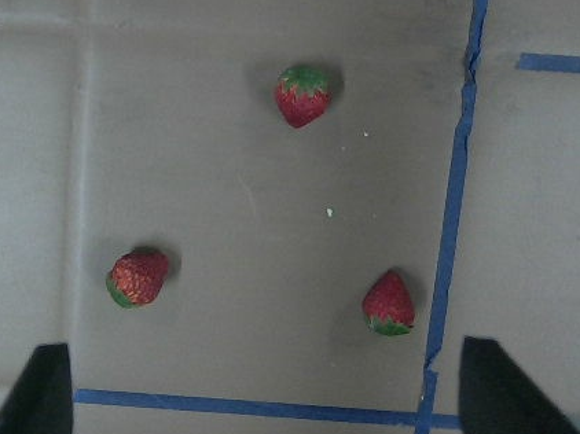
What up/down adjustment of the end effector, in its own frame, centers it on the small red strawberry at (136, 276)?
down 4.8 centimetres
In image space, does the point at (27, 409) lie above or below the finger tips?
below
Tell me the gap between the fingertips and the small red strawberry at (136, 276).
21.2 centimetres
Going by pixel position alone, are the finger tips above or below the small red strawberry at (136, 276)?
below
